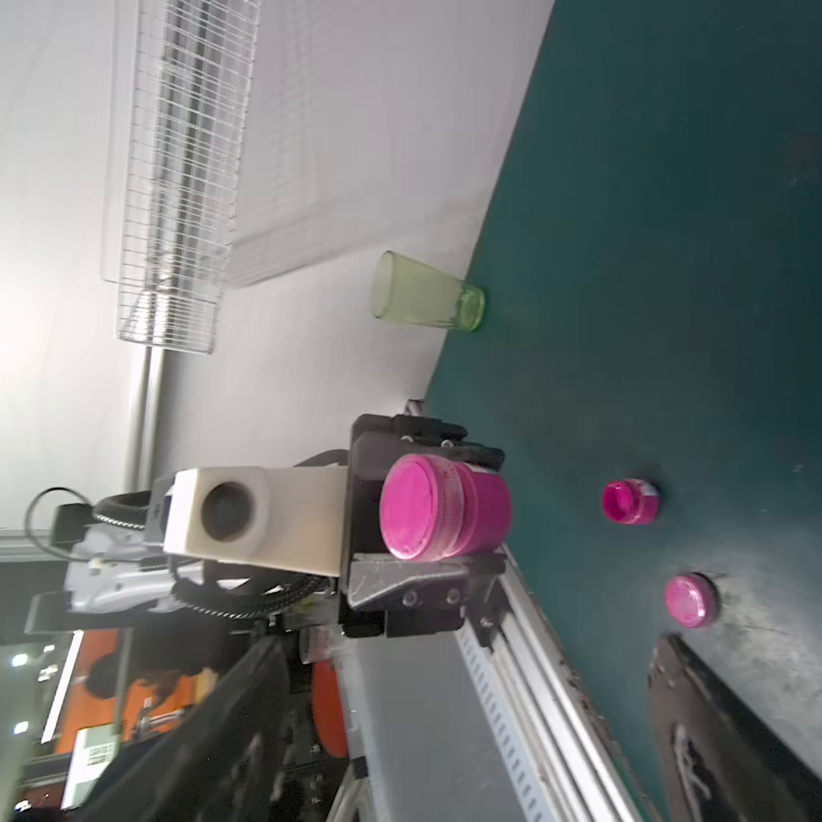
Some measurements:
distance camera to the pink lid at (690, 592):
0.326 m.
the pink lid at (690, 592) est. width:
0.035 m.
